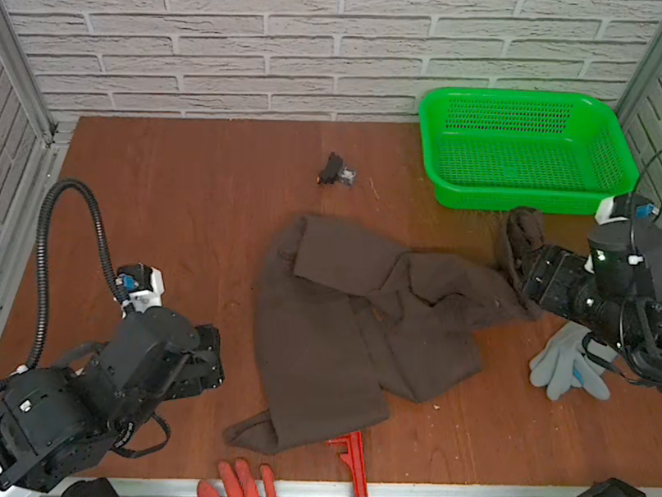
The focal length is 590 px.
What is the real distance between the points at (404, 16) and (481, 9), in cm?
14.0
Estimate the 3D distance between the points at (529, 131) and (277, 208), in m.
0.555
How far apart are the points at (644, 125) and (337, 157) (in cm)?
62.6
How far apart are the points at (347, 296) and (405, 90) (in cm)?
46.3
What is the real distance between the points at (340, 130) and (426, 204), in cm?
25.5
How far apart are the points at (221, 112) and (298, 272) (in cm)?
45.1
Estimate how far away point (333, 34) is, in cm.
111.7
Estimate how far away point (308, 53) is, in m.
1.147
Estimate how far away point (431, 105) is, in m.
1.178
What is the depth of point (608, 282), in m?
0.520
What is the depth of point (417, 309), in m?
0.933
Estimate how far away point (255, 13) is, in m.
1.079
